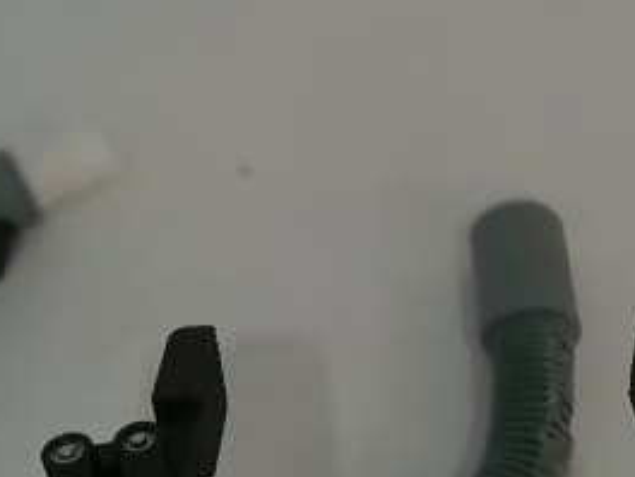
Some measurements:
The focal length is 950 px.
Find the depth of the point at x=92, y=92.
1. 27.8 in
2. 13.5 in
2

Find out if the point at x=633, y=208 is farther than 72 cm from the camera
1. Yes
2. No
2

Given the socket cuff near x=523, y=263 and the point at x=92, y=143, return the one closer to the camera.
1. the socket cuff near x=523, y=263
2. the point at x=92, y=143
1

